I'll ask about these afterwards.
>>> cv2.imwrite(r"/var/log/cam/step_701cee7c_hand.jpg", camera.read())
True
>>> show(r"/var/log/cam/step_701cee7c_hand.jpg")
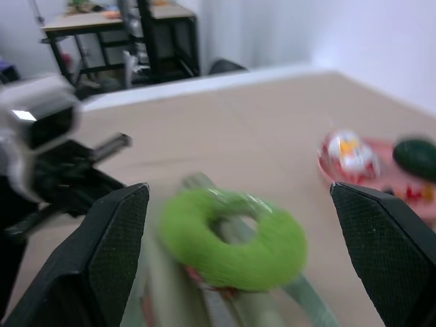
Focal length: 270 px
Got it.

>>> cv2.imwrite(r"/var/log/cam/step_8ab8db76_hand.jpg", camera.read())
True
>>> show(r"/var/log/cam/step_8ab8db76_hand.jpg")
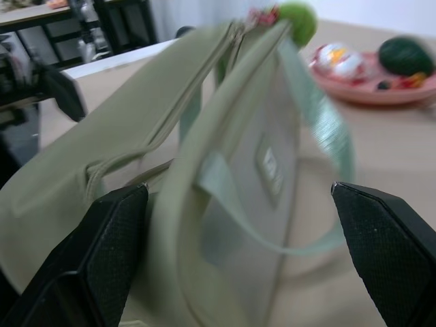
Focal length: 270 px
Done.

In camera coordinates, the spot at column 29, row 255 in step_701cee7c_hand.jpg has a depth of 321 millimetres.
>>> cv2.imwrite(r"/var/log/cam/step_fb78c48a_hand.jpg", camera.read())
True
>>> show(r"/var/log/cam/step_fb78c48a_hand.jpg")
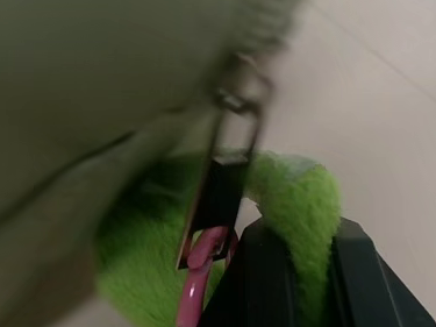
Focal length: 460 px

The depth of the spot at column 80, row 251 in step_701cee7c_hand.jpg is 60 millimetres.
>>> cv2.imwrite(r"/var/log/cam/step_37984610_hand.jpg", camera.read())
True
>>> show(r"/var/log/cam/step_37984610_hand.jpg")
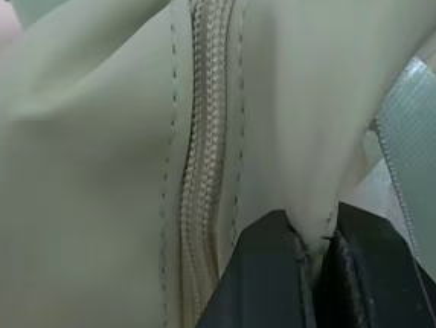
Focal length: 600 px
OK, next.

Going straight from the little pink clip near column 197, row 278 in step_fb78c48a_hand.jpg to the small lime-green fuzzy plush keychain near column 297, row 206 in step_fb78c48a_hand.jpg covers 31 millimetres.
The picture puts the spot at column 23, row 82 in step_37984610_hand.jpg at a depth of 116 millimetres.
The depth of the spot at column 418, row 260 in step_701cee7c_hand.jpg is 60 millimetres.
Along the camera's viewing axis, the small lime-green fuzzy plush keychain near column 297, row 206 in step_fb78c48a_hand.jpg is 74 millimetres out.
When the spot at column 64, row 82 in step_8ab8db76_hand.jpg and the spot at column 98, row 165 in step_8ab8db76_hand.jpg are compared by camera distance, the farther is the spot at column 64, row 82 in step_8ab8db76_hand.jpg.
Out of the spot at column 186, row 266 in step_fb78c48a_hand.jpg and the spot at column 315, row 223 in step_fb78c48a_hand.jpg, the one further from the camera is the spot at column 186, row 266 in step_fb78c48a_hand.jpg.
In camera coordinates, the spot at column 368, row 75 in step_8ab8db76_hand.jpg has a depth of 435 millimetres.
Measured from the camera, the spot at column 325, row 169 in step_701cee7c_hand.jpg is 396 millimetres away.
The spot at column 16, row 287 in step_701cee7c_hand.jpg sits 292 millimetres from the camera.
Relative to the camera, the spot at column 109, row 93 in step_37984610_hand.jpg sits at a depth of 108 millimetres.
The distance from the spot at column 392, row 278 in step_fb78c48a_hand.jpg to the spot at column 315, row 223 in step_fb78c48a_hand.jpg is 14 millimetres.
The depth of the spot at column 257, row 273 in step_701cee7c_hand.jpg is 129 millimetres.
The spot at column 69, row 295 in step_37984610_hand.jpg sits 118 millimetres from the camera.
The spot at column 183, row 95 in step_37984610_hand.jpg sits 107 millimetres from the camera.
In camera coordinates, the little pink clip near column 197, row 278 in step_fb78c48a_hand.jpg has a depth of 94 millimetres.
